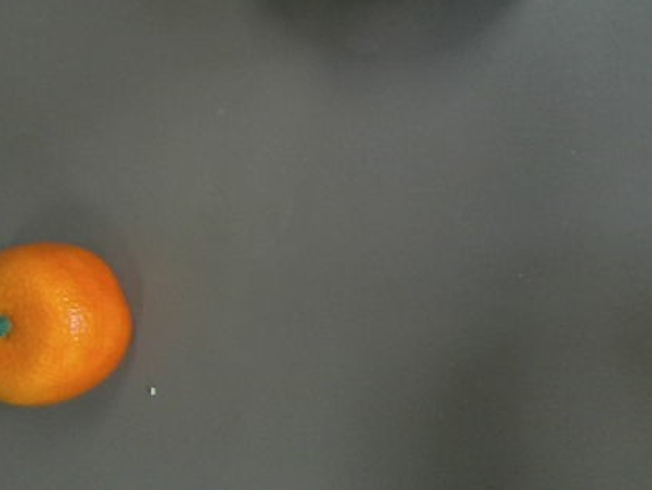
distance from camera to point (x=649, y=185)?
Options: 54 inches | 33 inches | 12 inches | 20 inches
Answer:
12 inches
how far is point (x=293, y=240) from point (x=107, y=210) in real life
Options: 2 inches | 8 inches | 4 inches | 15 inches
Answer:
4 inches
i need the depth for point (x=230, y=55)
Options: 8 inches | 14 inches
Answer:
14 inches
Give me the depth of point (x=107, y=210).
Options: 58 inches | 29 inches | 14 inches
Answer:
14 inches
